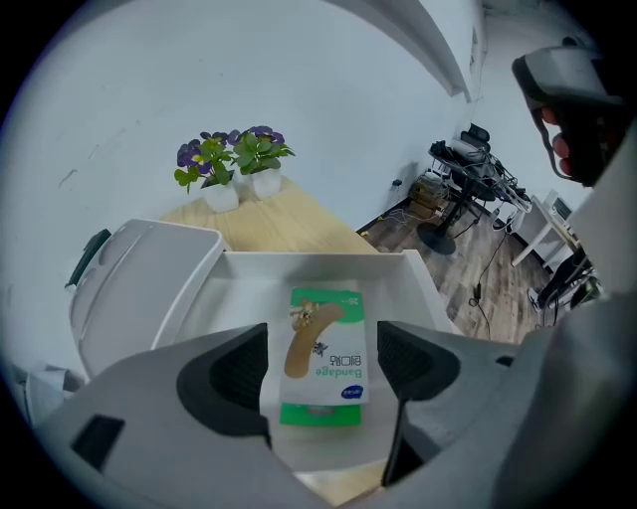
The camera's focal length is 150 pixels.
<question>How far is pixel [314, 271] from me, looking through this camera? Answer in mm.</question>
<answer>Somewhere near 157 mm.</answer>
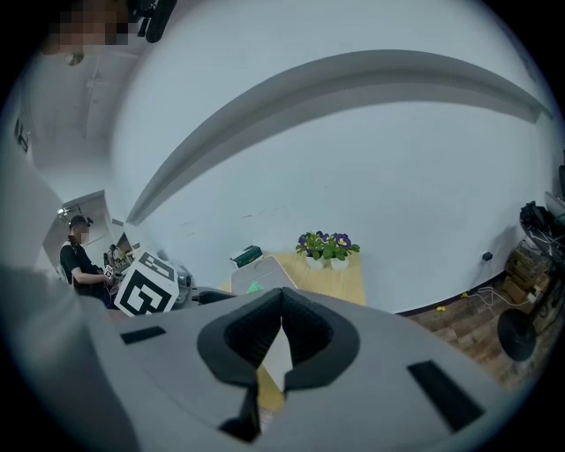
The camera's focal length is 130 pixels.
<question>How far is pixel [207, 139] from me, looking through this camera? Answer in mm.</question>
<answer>Somewhere near 588 mm.</answer>
